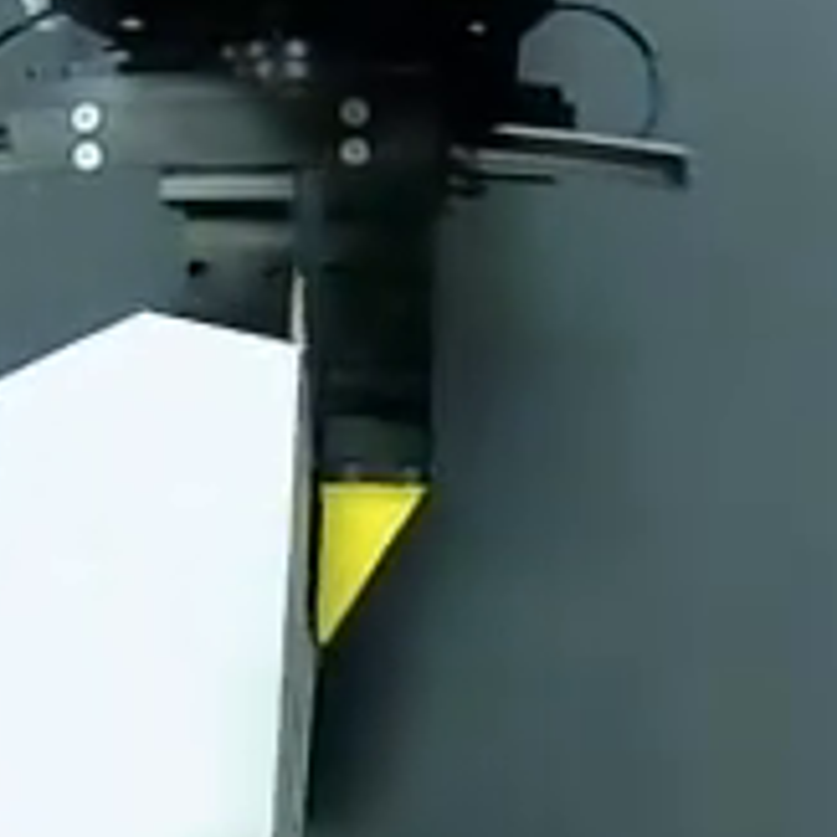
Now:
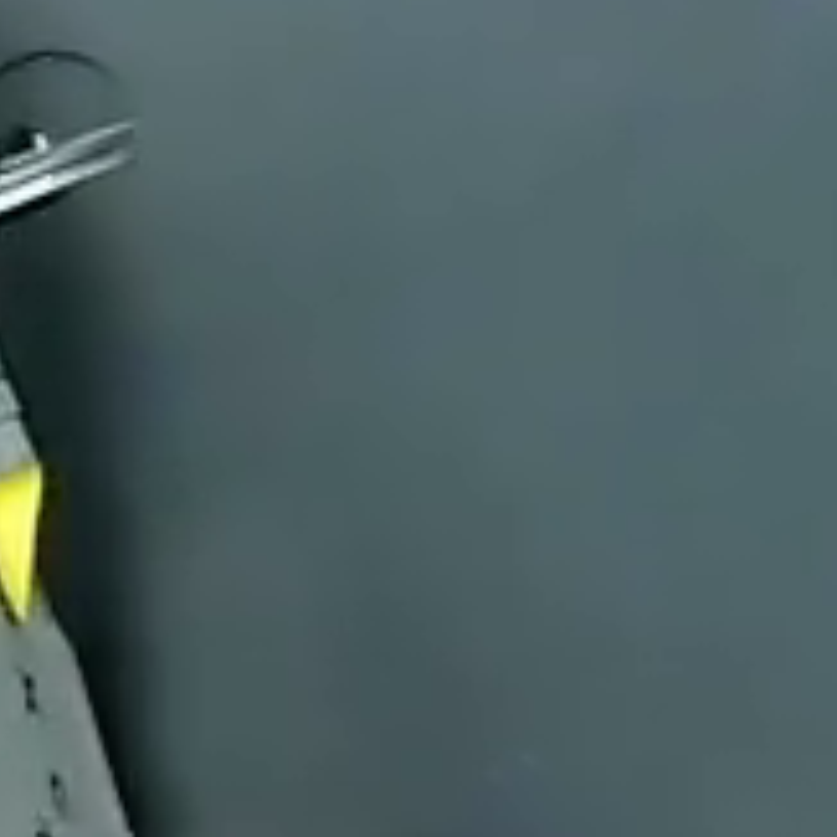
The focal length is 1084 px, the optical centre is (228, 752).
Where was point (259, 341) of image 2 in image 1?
[642, 388]
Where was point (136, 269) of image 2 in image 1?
[539, 247]
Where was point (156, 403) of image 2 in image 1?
[513, 406]
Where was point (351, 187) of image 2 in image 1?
[788, 262]
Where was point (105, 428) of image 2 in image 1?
[448, 410]
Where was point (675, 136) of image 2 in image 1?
out of view
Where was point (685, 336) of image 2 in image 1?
out of view
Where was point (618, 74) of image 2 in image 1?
out of view
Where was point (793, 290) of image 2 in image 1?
out of view
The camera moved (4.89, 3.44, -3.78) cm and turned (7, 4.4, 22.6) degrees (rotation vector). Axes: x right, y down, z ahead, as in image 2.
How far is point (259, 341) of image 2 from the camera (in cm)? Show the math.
Match in image 1: (642, 388)
Lens distortion: too large to triangulate
Depth: about 37.1 cm
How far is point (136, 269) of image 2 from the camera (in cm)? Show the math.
Match in image 1: (539, 247)
Lens distortion: too large to triangulate
Depth: about 38.4 cm
